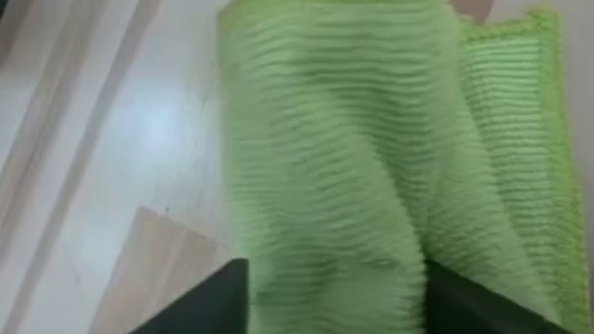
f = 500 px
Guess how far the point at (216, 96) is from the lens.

Maybe 0.166 m.

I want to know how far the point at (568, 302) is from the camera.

0.100 m, roughly.

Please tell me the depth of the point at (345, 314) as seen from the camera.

Roughly 0.098 m.

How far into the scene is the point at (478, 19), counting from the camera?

Depth: 0.131 m.

